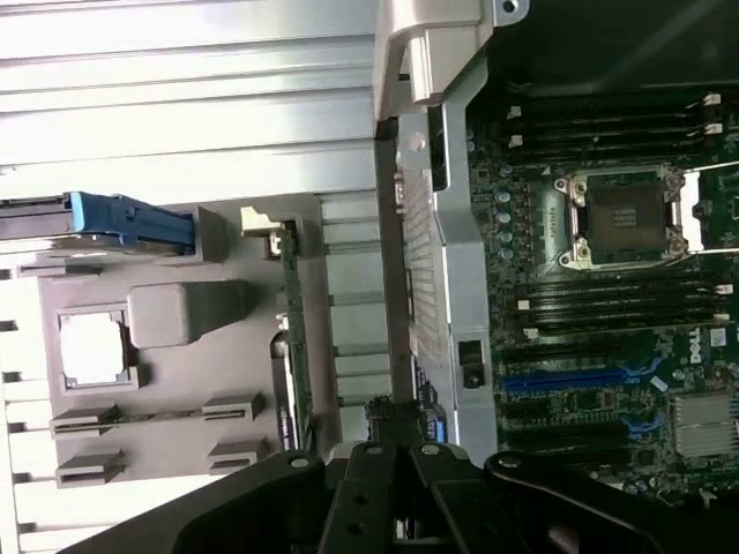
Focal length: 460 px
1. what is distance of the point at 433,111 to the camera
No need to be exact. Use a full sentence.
From where the picture was taken, the point at 433,111 is about 20 centimetres away.
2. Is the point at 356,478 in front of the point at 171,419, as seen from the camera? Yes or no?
Yes.
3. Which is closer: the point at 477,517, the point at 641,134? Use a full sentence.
In the comparison between the point at 477,517 and the point at 641,134, the closer to the camera is the point at 477,517.
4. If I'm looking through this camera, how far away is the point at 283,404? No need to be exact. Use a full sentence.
Measured from the camera, the point at 283,404 is 27 centimetres away.
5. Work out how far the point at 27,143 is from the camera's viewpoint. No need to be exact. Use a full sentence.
The camera is separated from the point at 27,143 by 35 centimetres.
